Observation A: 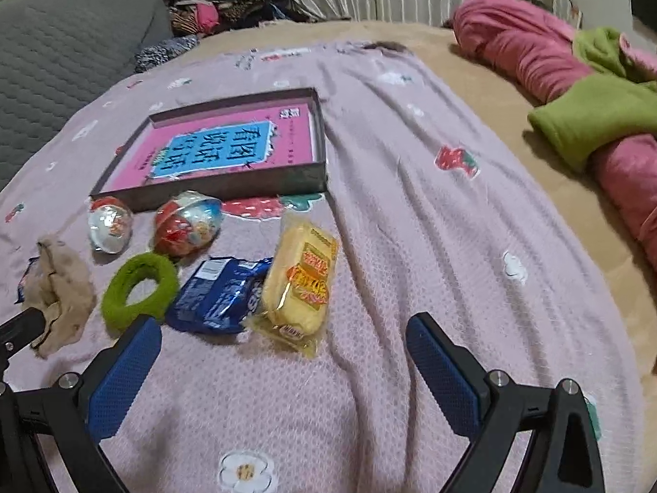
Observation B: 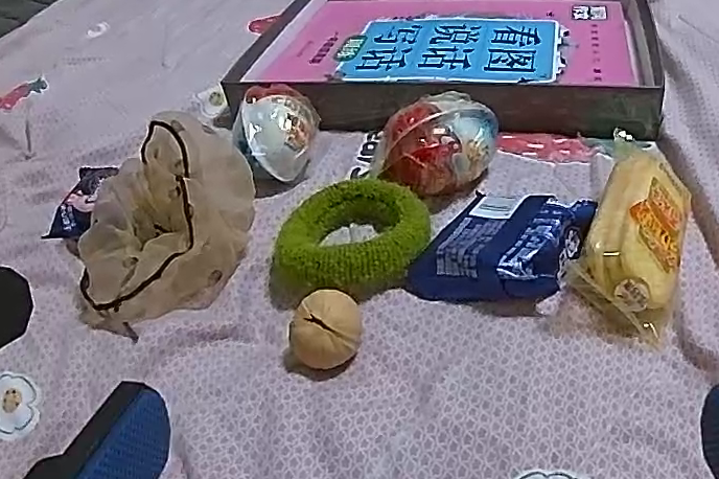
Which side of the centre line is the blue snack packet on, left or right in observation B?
right
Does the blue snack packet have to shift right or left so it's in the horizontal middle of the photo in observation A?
right
